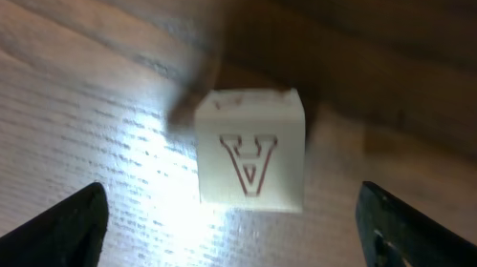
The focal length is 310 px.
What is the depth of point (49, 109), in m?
0.127
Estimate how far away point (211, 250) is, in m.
0.133
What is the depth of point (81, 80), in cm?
12.2
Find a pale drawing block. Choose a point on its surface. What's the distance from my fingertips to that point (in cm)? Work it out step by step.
Where the fingertips would meet: at (225, 210), depth ≈ 9.5 cm
Pale drawing block: at (249, 120), depth ≈ 8.4 cm
Forward = object depth - fingertip depth = 8.4 - 9.5 = -1.1 cm
Right of the fingertips ≈ 0.7 cm
Down from the fingertips ≈ -2.8 cm
Straight-line distance = √(forward² + right² + down²) = √((-1.1)² + 0.7² + (-2.8)²) = 3.1 cm
